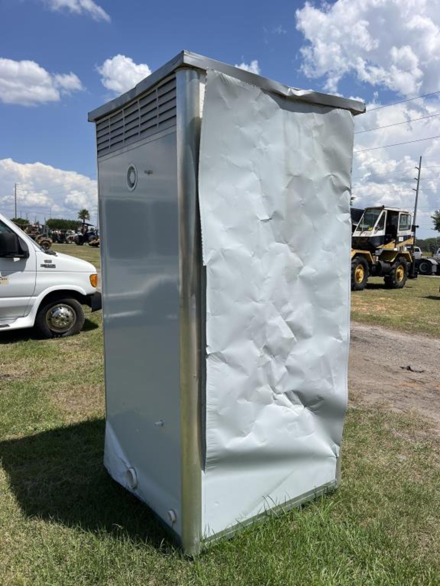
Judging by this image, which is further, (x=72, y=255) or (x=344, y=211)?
(x=72, y=255)

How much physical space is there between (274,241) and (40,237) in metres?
28.8

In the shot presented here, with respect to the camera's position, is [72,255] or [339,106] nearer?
[339,106]

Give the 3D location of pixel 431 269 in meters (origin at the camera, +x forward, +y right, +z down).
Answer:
(27.59, 12.57, -1.41)

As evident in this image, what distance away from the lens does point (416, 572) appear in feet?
7.47

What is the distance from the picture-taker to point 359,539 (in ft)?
8.22

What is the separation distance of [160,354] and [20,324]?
5.32 m

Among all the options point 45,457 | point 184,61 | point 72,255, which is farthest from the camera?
point 72,255

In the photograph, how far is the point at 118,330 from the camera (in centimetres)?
281

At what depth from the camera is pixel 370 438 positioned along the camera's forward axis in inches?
154

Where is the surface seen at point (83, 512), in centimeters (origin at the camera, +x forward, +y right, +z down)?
(274, -81, 129)

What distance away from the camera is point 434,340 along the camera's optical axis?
8.48m

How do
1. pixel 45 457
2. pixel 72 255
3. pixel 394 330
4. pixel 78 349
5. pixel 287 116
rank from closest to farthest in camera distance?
pixel 287 116
pixel 45 457
pixel 78 349
pixel 394 330
pixel 72 255

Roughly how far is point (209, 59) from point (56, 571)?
251cm

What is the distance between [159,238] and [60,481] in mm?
1912

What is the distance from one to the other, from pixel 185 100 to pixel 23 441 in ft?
9.83

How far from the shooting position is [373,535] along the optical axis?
2551mm

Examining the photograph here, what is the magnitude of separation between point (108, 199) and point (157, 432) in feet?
4.52

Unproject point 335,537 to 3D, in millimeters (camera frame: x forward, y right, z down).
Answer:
(2498, 622, 1319)

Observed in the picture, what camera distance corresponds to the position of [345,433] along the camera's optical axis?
13.0ft

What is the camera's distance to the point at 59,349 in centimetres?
675

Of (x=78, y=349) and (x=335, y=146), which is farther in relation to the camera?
(x=78, y=349)

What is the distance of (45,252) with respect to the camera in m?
7.23
